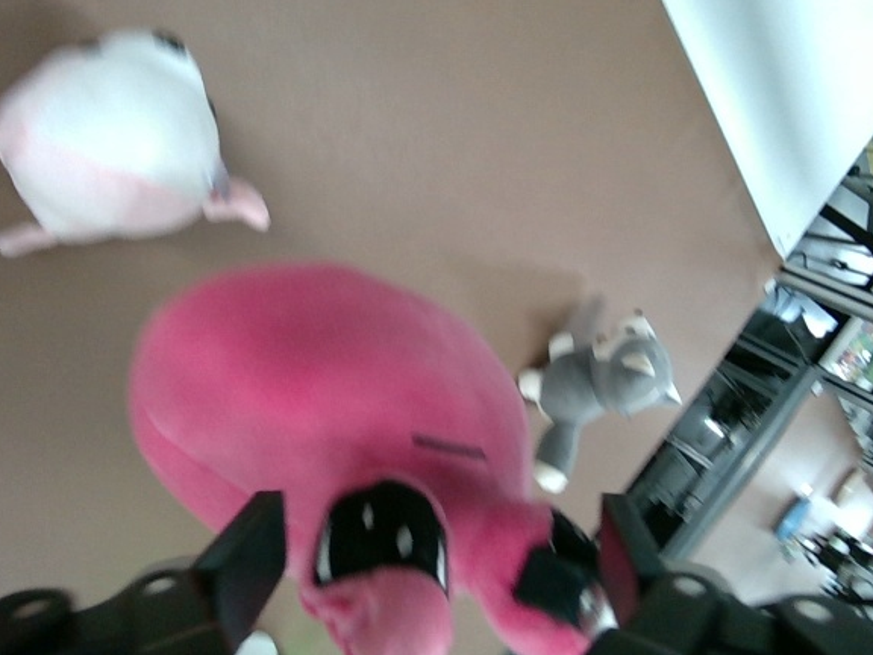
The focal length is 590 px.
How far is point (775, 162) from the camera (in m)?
1.019
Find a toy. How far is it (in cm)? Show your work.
Position in the image: (105, 135)
Opposite edges: (111, 33), (133, 237)
Apparent size = sqrt((133 - 111)^2 + (237 - 33)^2) = 205 px
Physical size ≈ 10.8 cm
Depth = focal length * physical size / apparent size = 590 * 10.8 / 205 = 31.1 cm
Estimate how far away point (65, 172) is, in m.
0.292
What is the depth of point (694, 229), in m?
0.954
